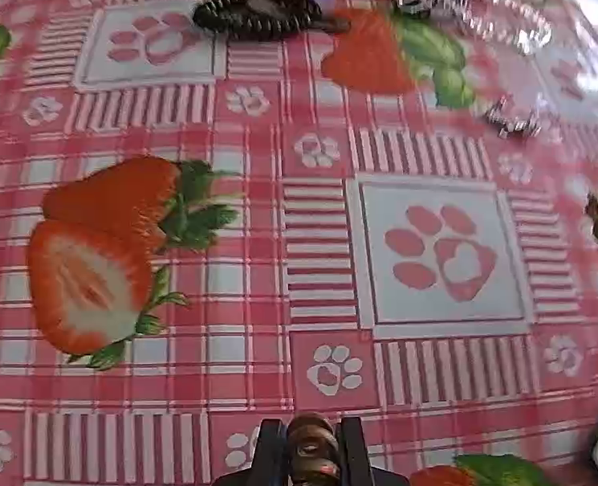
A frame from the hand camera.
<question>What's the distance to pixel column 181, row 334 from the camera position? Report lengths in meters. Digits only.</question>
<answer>0.169</answer>
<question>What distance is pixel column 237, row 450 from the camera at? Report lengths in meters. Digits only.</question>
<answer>0.153</answer>
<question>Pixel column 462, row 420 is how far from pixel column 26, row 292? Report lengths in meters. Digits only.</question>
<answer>0.172</answer>
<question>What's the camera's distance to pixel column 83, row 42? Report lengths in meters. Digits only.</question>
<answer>0.232</answer>
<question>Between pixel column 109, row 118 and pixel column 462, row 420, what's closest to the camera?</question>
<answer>pixel column 462, row 420</answer>
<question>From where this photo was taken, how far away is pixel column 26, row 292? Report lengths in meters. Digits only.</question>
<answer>0.169</answer>
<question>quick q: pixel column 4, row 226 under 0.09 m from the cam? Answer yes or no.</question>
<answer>no</answer>
